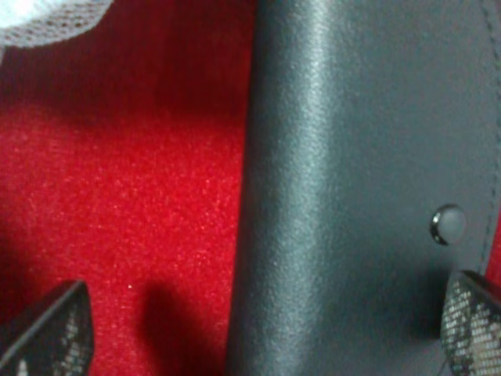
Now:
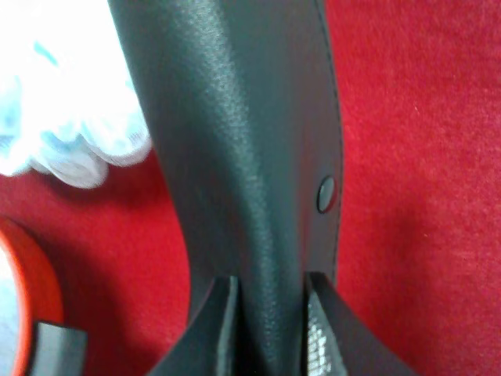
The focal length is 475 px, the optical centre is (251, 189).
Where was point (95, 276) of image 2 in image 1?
[5, 259]
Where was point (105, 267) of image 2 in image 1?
[25, 242]
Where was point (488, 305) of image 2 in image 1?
out of view
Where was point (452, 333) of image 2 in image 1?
out of view
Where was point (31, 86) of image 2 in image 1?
out of view
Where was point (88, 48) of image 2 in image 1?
out of view
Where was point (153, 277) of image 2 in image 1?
[122, 270]
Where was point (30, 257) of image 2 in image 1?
out of view
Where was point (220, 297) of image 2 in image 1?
on the gripper
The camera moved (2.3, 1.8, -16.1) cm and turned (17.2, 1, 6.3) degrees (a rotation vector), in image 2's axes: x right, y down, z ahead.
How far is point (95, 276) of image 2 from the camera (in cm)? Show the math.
Same point in image 1: (5, 259)
Lens distortion: small
With the camera's turn undone = (5, 259) rotated by (-17.2, -1, -6.3) degrees = (-14, 450)
Disparity in y = 450 - 276 = 174 px
Pixels from centre = 450 - 189 = 261 px
Depth = (focal length * move down - pixels from centre * move ahead) / disparity = (475 * 1.8 - 261 * (-16.1)) / 174 = (855 - (-4202.1)) / 174 = 5057.1 / 174 = 29.1 cm
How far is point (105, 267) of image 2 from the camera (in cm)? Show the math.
Same point in image 1: (25, 242)
Lens distortion: small
With the camera's turn undone = (25, 242) rotated by (-17.2, -1, -6.3) degrees = (9, 426)
Disparity in y = 426 - 267 = 159 px
Pixels from centre = 426 - 189 = 237 px
Depth = (focal length * move down - pixels from centre * move ahead) / disparity = (475 * 1.8 - 237 * (-16.1)) / 159 = (855 - (-3815.7)) / 159 = 4670.7 / 159 = 29.4 cm
